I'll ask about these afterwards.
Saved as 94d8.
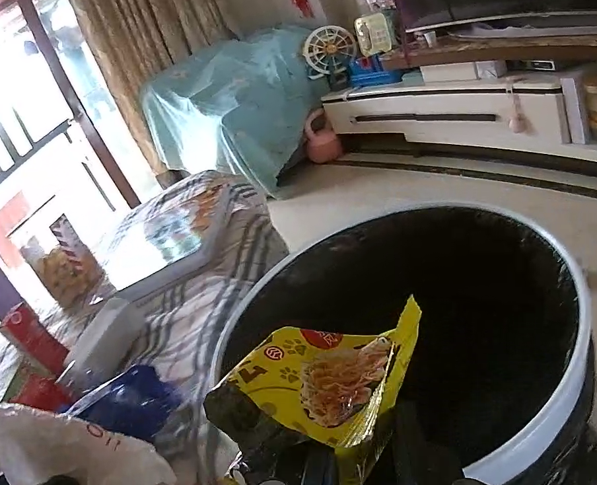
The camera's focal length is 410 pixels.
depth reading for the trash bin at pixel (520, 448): 111 mm
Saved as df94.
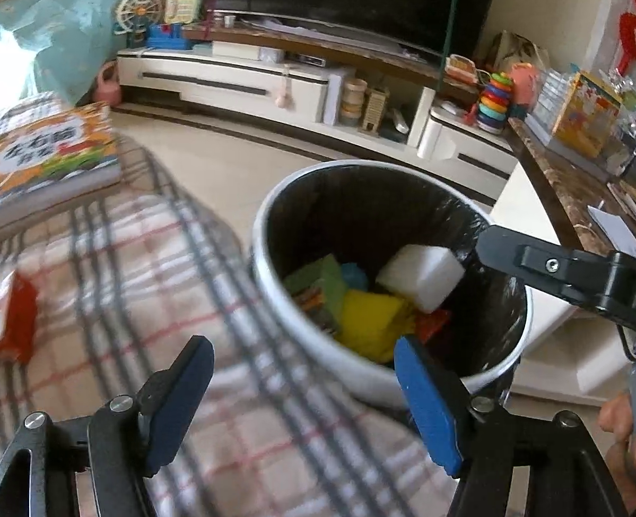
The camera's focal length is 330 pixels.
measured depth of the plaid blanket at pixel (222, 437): 132 mm
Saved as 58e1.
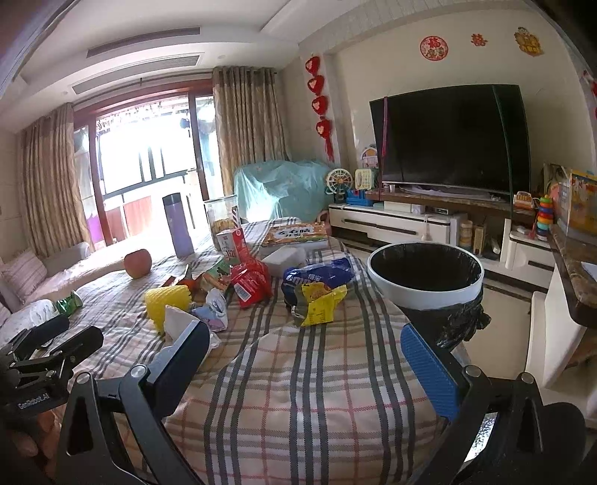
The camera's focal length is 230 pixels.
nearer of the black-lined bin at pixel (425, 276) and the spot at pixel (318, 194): the black-lined bin at pixel (425, 276)
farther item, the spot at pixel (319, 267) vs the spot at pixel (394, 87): the spot at pixel (394, 87)
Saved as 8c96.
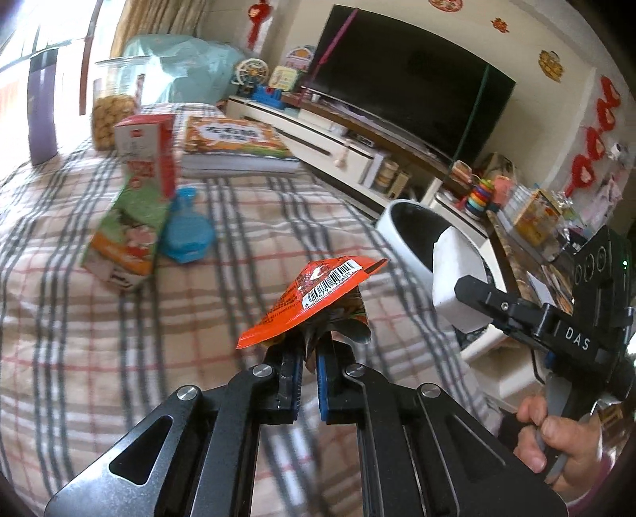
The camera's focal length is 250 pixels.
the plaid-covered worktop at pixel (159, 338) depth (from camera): 131 mm
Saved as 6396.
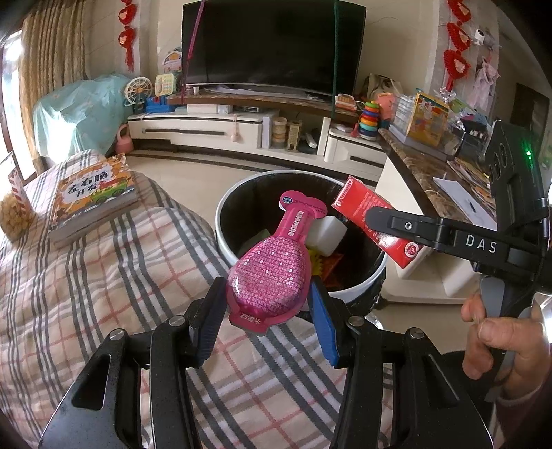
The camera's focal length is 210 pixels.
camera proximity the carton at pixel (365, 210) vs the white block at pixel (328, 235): the carton
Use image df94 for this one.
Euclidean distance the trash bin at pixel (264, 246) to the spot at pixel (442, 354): 178 mm
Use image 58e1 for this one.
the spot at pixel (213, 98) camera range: 2127 mm
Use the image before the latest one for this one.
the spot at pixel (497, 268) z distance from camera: 699 mm
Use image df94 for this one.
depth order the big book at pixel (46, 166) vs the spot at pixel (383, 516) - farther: the big book at pixel (46, 166)
